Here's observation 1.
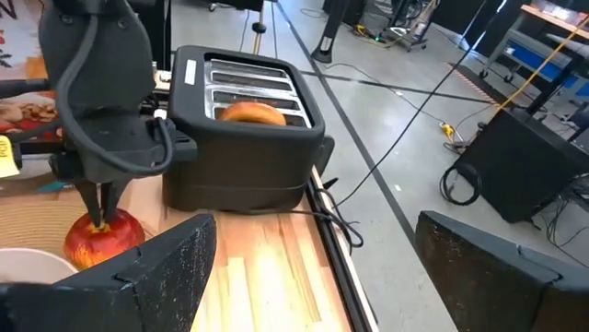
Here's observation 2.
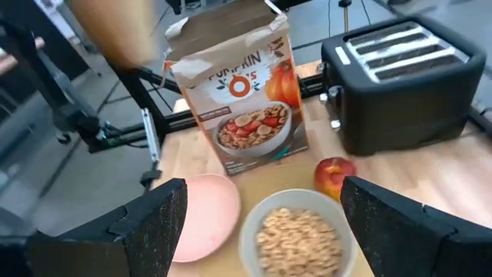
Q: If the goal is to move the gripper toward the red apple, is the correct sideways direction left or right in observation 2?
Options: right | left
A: right
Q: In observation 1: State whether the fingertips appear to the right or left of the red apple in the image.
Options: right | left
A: right
